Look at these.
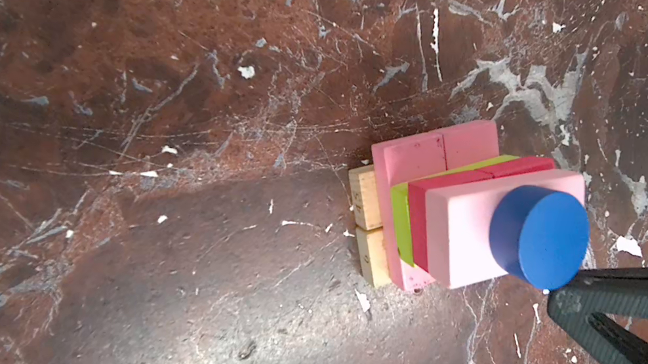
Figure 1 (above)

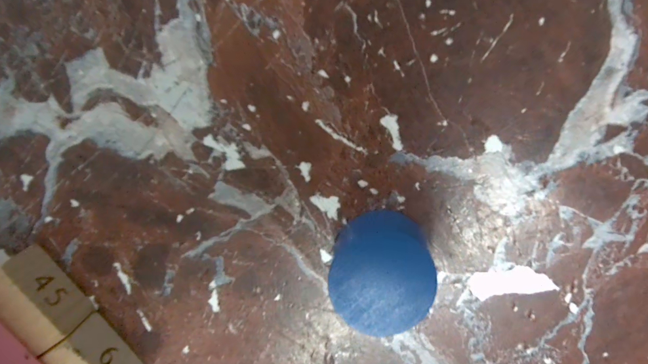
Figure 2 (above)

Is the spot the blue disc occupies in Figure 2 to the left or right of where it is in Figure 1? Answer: Left.
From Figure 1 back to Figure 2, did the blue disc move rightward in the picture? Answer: No.
